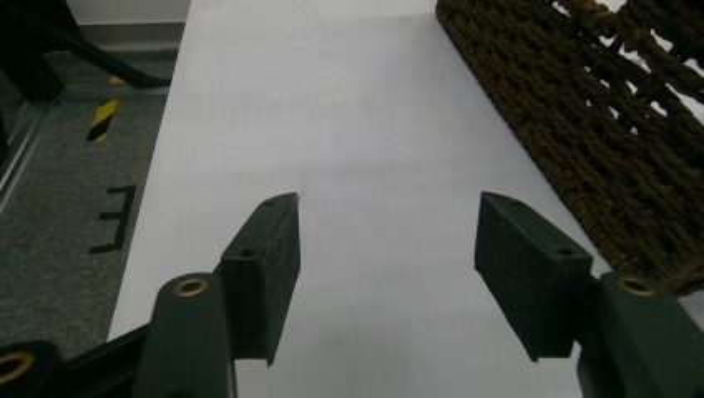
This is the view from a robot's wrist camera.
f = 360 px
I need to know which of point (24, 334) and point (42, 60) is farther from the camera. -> Point (42, 60)
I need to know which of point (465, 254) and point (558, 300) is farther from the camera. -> Point (465, 254)
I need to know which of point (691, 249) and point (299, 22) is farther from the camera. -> Point (299, 22)
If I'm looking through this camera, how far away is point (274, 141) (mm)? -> 229 millimeters
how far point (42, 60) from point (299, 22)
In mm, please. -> 1180 millimeters
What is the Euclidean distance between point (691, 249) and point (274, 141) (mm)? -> 214 millimeters
